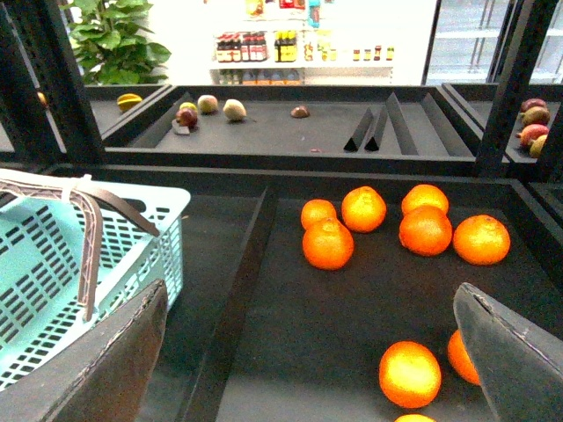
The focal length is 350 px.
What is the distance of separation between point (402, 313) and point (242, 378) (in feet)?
0.929

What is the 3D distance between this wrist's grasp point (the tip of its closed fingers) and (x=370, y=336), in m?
0.512

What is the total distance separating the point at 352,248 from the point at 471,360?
0.593 meters

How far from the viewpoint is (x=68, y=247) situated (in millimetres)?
659

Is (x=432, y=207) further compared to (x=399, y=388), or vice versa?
(x=432, y=207)

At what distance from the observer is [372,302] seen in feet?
2.017

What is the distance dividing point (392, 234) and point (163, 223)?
0.489 metres

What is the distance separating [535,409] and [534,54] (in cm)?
85.9

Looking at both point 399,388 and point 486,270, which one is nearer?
point 399,388

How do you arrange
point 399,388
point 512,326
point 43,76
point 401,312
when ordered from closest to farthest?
point 512,326, point 399,388, point 401,312, point 43,76

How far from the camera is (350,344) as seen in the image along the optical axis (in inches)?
21.88

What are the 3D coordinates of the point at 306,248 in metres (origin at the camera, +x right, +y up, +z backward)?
(0.048, -0.064, -0.682)

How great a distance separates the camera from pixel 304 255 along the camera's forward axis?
2.373ft

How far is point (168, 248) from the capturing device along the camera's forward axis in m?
0.556

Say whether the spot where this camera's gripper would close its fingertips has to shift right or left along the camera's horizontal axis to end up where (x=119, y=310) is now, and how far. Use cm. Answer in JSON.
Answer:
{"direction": "left", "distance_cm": 4.7}

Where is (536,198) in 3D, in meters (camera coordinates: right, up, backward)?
(0.557, 0.037, -0.760)

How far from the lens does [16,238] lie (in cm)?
56.1

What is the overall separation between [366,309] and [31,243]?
1.903 ft

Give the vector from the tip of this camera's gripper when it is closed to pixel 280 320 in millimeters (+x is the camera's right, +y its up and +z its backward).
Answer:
(-11, -158, -499)

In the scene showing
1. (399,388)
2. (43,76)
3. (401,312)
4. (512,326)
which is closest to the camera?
(512,326)

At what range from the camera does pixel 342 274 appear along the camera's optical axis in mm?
674

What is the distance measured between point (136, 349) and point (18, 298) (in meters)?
0.627

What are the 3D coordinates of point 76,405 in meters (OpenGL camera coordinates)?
(-0.037, -0.035, -0.063)

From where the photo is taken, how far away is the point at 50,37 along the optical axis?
2.628 feet

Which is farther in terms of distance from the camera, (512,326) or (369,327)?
(369,327)

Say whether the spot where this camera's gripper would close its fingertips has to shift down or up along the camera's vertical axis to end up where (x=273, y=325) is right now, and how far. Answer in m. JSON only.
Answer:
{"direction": "down", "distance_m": 0.164}

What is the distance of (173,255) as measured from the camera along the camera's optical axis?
579mm
